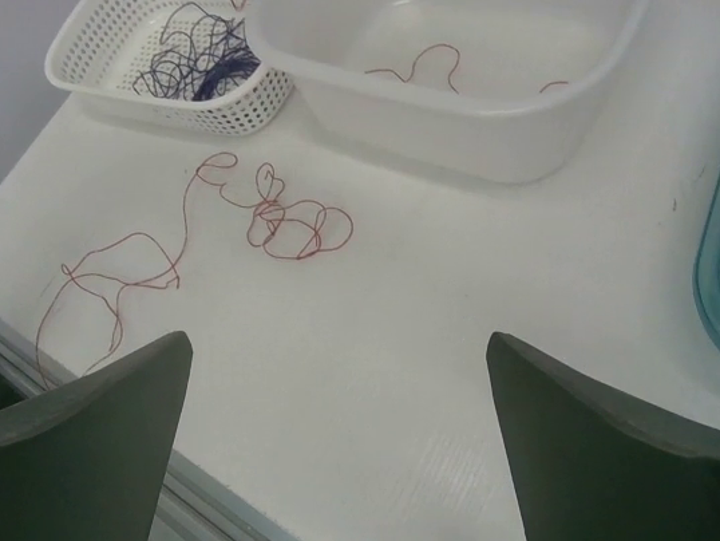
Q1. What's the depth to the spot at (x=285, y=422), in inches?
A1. 18.9 in.

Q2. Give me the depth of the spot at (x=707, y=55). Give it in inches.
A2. 21.1 in.

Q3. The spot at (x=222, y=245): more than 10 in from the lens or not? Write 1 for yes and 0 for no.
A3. 1

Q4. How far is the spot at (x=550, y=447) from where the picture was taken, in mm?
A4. 107 mm.

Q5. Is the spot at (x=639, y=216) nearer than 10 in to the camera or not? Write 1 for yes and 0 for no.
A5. 0

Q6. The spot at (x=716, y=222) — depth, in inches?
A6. 15.0 in.

